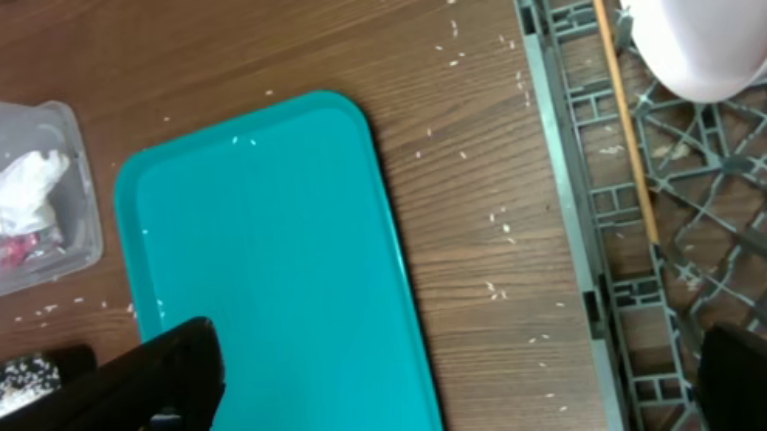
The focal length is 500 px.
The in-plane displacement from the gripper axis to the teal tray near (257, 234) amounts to 20 centimetres left and 19 centimetres down.
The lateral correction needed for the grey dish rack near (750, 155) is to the right.
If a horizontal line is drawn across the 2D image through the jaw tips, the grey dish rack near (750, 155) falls above it.
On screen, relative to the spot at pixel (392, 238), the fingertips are lower.
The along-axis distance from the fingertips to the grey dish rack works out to 25 centimetres.
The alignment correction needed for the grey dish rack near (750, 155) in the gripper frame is 20 centimetres right and 7 centimetres down.
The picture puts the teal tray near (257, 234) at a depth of 49 centimetres.
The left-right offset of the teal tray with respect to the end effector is 20 centimetres left.
